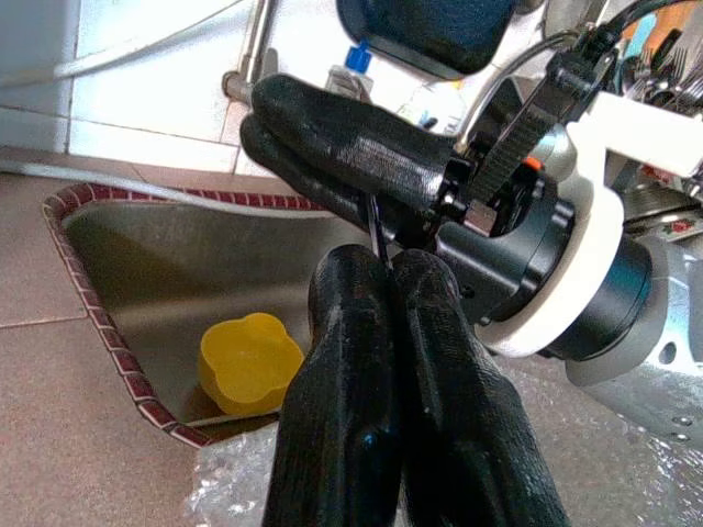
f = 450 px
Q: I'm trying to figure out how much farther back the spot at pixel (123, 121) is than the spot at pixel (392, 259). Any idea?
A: about 0.356 m
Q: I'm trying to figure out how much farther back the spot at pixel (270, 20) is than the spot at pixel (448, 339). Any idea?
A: about 0.445 m
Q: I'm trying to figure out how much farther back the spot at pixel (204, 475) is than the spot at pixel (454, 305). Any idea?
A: about 0.093 m
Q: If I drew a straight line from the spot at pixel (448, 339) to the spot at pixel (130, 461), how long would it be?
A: about 0.178 m
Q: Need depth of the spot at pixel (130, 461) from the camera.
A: about 0.187 m
